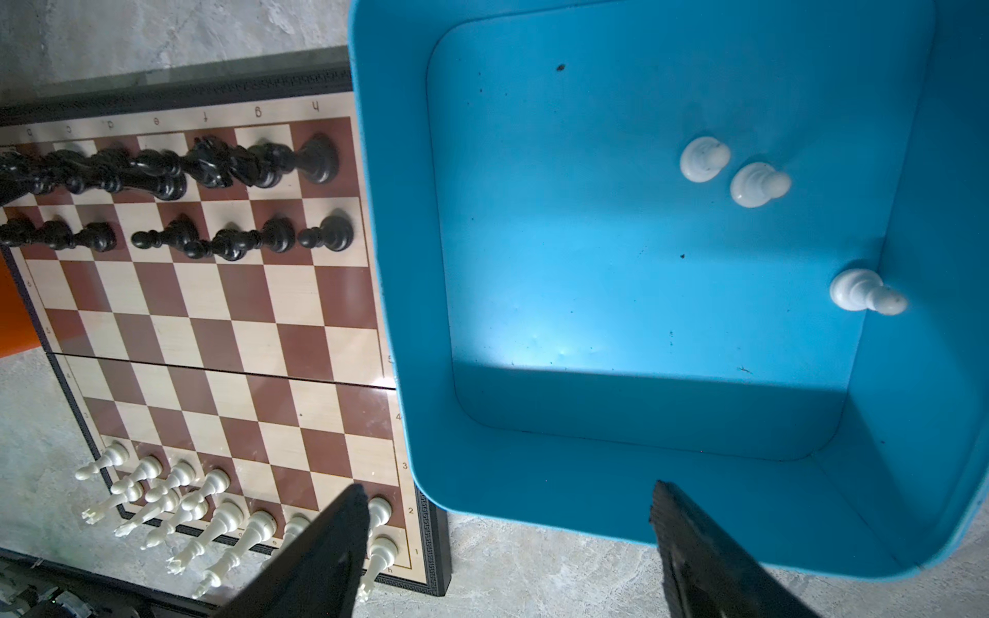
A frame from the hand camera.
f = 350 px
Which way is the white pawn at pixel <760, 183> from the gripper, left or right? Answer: right
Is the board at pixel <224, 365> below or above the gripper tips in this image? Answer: above
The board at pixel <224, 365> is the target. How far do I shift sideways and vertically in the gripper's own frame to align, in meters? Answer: left by 0.170; down by 0.039
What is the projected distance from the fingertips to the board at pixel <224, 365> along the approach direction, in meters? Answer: 0.113
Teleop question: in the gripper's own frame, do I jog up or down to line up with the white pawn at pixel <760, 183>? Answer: up
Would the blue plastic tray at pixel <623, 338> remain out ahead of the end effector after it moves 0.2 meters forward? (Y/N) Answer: N
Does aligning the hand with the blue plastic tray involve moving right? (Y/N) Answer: Y
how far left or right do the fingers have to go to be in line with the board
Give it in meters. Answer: left by 0.170
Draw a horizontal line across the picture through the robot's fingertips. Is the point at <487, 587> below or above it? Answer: below
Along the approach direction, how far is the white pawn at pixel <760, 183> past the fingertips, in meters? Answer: 0.070
